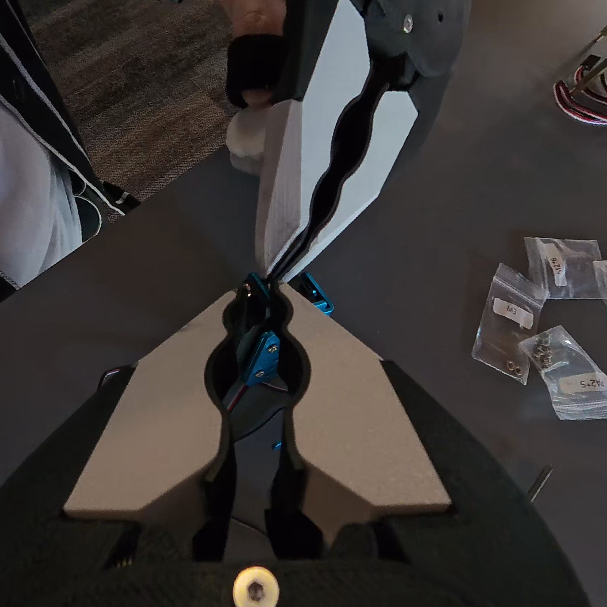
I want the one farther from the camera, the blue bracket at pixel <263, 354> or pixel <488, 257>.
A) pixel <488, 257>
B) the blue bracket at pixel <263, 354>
A
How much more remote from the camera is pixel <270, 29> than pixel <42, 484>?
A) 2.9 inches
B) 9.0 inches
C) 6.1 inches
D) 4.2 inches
D
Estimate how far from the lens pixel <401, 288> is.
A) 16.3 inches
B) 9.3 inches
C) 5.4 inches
B
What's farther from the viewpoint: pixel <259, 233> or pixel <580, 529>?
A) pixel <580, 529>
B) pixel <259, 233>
A
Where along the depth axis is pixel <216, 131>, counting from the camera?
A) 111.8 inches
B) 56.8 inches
B
